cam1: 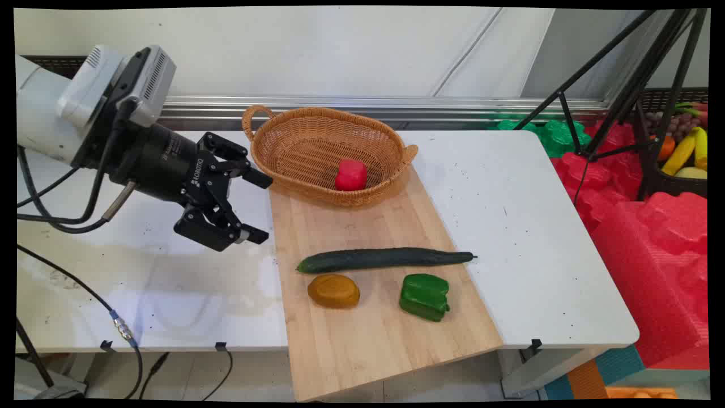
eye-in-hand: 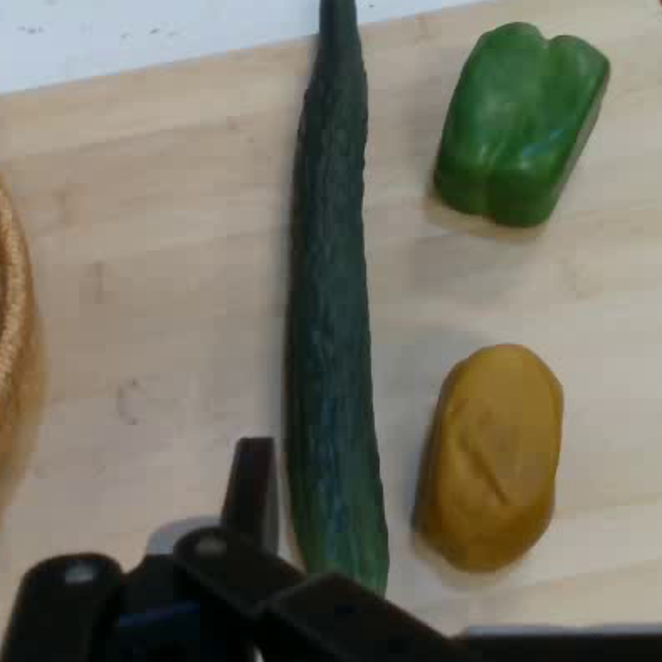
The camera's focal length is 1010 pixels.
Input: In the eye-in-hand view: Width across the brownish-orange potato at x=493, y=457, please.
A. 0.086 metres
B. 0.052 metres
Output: B
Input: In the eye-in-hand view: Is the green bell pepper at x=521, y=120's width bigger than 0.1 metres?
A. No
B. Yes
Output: A
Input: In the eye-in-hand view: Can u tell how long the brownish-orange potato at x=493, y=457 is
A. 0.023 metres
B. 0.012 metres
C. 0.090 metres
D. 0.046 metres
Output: C
